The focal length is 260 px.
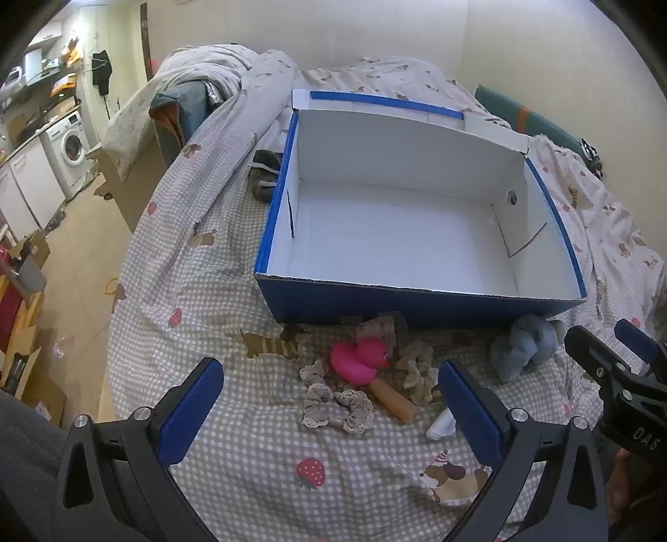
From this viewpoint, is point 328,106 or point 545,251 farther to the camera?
point 328,106

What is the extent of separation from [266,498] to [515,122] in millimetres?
1653

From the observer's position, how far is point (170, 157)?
1.435 ft

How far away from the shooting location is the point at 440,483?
15.5cm

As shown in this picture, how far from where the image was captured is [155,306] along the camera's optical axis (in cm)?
27.3

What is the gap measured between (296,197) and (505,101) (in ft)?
4.87

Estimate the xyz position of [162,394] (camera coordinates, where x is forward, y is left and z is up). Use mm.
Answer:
(198, 167, -110)

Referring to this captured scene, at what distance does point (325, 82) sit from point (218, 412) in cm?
130.5

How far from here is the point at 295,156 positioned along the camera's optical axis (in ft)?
0.91

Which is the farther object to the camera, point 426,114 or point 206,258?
point 426,114

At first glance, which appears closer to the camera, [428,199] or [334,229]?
[334,229]

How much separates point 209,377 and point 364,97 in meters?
0.55

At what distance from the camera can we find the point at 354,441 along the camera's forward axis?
178mm

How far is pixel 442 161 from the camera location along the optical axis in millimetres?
310

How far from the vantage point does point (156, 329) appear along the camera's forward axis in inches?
9.82

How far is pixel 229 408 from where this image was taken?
198 mm

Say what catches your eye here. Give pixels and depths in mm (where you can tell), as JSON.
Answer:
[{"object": "pink rubber duck", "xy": [360, 360], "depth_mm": 215}, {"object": "floor", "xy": [78, 259]}, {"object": "beige scrunchies", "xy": [337, 402], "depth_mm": 211}]

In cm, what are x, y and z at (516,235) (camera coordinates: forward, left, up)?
(31.2, -28.2, 7.3)
